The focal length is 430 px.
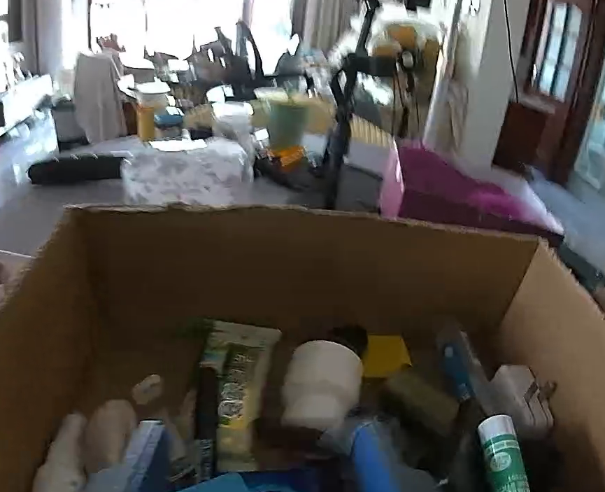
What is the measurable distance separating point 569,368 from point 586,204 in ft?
12.421

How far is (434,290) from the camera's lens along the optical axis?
1.006 feet

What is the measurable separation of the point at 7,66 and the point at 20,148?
986mm

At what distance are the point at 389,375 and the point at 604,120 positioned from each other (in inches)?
164.14

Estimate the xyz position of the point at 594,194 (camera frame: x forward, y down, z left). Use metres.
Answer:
(3.318, -0.600, -2.702)

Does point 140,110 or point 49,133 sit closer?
point 140,110

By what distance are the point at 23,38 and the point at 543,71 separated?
495.5cm

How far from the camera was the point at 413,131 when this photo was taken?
2412 mm

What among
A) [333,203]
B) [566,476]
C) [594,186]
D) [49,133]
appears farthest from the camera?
[594,186]

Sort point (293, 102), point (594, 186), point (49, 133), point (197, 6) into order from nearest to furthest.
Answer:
point (293, 102) → point (49, 133) → point (594, 186) → point (197, 6)

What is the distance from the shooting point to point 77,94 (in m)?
2.244

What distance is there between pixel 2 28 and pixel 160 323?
13.240 feet

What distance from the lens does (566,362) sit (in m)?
0.235

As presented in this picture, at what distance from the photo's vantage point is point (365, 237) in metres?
0.280

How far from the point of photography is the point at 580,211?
2981 millimetres

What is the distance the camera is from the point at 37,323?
0.197m

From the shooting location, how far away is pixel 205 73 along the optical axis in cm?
275.3

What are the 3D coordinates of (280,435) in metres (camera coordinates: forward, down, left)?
(0.227, 0.107, 0.011)

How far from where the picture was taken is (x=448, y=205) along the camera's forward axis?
0.432 meters

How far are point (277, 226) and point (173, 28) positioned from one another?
452.6cm

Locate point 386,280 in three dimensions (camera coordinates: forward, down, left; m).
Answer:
(0.299, 0.023, -0.059)

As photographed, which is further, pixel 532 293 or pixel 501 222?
pixel 501 222

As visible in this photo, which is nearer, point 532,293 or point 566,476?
point 566,476
